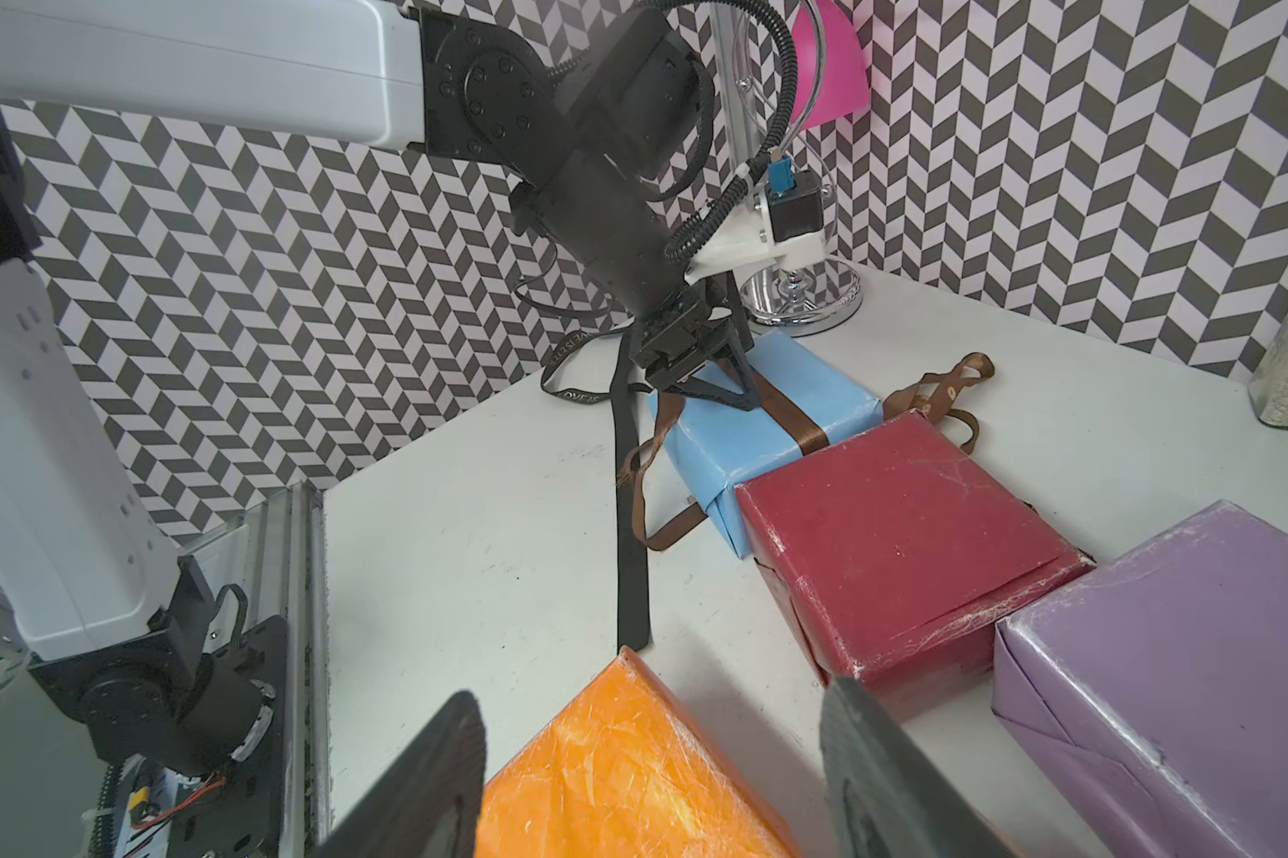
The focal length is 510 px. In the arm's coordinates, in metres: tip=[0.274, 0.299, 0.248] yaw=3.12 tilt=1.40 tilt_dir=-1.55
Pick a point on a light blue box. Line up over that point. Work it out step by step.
Light blue box: at (724, 444)
Going straight down, the gripper lands: below the picture
Error right in the picture: about 0.040 m
Error up in the picture: about 0.244 m
Picture right, in the arm's axes = (cos(yaw), sin(yaw)) = (cos(3.12), sin(3.12)) = (-1.000, 0.022)
Picture up, in the arm's axes = (-sin(yaw), cos(yaw)) = (-0.022, -1.000)
Move = error right * picture right + error up * picture up = 0.040 * (-1.000, 0.022) + 0.244 * (-0.022, -1.000) = (-0.045, -0.243) m
Goal = tip + move = (0.274, 0.299) + (-0.045, -0.243) = (0.229, 0.056) m
Distance to move = sqrt((-0.045)^2 + (-0.243)^2) = 0.247 m
Already lined up (within 0.02 m)? 0.247 >= 0.02, so no
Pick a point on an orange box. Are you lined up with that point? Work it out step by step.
Orange box: at (621, 783)
Going straight down, the gripper lands: below the picture
Error right in the picture: about -0.039 m
Error up in the picture: about 0.048 m
Picture right, in the arm's axes = (cos(yaw), sin(yaw)) = (cos(3.12), sin(3.12)) = (-1.000, 0.022)
Picture up, in the arm's axes = (-sin(yaw), cos(yaw)) = (-0.022, -1.000)
Move = error right * picture right + error up * picture up = -0.039 * (-1.000, 0.022) + 0.048 * (-0.022, -1.000) = (0.038, -0.049) m
Goal = tip + move = (0.274, 0.299) + (0.038, -0.049) = (0.312, 0.250) m
Distance to move = sqrt(0.038^2 + (-0.049)^2) = 0.062 m
Lined up (within 0.02 m)? 0.062 >= 0.02, so no
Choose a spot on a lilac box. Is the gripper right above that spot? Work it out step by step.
Lilac box: at (1159, 668)
Going straight down, the gripper lands: below the picture
Error right in the picture: about 0.188 m
Error up in the picture: about 0.068 m
Picture right, in the arm's axes = (cos(yaw), sin(yaw)) = (cos(3.12), sin(3.12)) = (-1.000, 0.022)
Picture up, in the arm's axes = (-sin(yaw), cos(yaw)) = (-0.022, -1.000)
Move = error right * picture right + error up * picture up = 0.188 * (-1.000, 0.022) + 0.068 * (-0.022, -1.000) = (-0.189, -0.064) m
Goal = tip + move = (0.274, 0.299) + (-0.189, -0.064) = (0.085, 0.235) m
Distance to move = sqrt((-0.189)^2 + (-0.064)^2) = 0.200 m
Lined up (within 0.02 m)? 0.200 >= 0.02, so no
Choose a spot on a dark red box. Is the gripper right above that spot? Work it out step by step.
Dark red box: at (898, 549)
Going straight down, the gripper lands: below the picture
Error right in the picture: about 0.116 m
Error up in the picture: about 0.141 m
Picture right, in the arm's axes = (cos(yaw), sin(yaw)) = (cos(3.12), sin(3.12)) = (-1.000, 0.022)
Picture up, in the arm's axes = (-sin(yaw), cos(yaw)) = (-0.022, -1.000)
Move = error right * picture right + error up * picture up = 0.116 * (-1.000, 0.022) + 0.141 * (-0.022, -1.000) = (-0.119, -0.138) m
Goal = tip + move = (0.274, 0.299) + (-0.119, -0.138) = (0.155, 0.161) m
Distance to move = sqrt((-0.119)^2 + (-0.138)^2) = 0.182 m
Lined up (within 0.02 m)? 0.182 >= 0.02, so no
